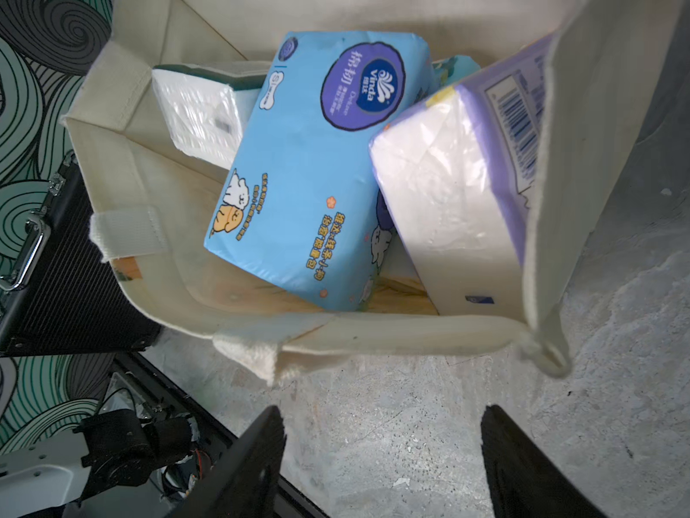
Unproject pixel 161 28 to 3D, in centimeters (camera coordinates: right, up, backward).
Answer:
(-13.7, 16.2, -23.4)

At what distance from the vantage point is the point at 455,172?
10.7 centimetres

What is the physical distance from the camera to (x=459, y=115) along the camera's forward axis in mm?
98

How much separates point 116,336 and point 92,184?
473mm

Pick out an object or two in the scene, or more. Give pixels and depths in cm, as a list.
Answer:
- tissues [313, 180]: 16.1 cm

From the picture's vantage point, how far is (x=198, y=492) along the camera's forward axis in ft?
0.220

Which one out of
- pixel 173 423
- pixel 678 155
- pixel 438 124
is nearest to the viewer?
pixel 438 124

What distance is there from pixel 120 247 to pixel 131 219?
0.94 inches

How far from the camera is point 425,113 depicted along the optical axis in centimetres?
10.7

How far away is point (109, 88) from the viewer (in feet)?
0.737

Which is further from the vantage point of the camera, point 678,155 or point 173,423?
point 173,423

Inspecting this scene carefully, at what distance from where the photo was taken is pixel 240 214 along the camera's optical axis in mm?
180

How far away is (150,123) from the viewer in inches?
9.70

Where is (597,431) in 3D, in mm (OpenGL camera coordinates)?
(245, -156, -258)

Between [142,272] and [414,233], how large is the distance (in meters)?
0.170

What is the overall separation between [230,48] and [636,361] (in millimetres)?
463

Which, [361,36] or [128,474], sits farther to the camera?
[128,474]

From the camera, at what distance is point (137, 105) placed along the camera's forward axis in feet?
0.782
